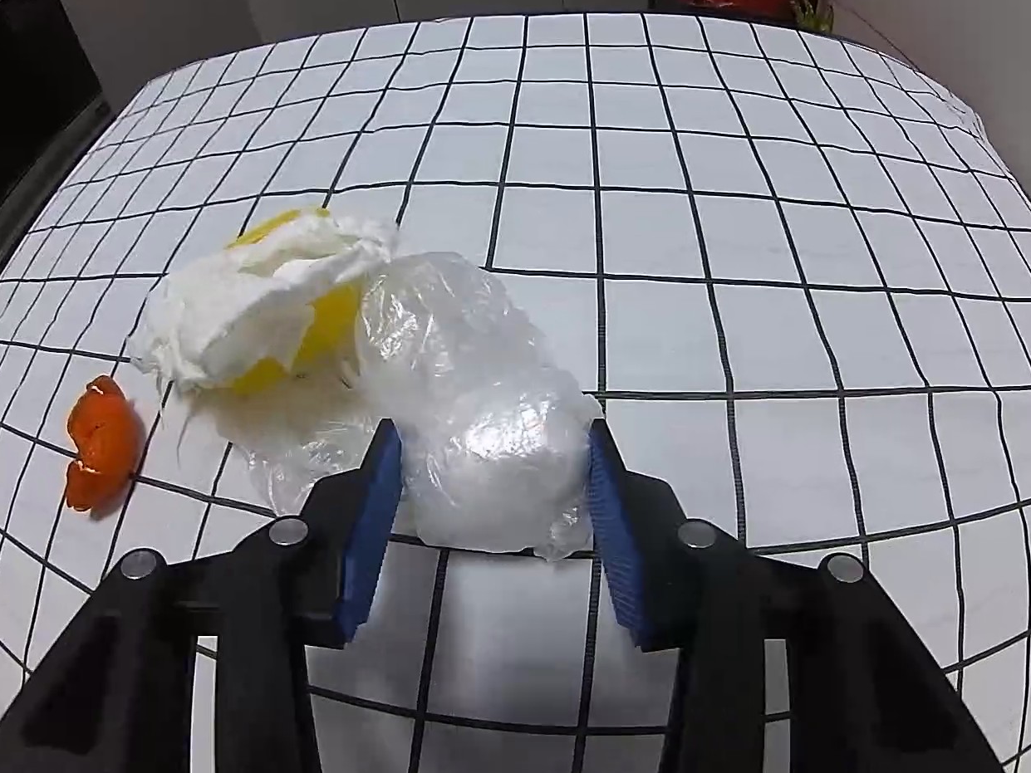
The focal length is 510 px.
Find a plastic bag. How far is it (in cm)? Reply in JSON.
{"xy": [454, 361], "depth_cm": 11.8}
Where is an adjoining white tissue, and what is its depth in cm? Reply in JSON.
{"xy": [232, 309], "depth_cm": 11.0}
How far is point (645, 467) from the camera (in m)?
0.131
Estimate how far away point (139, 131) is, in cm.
31.1
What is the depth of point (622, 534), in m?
0.081
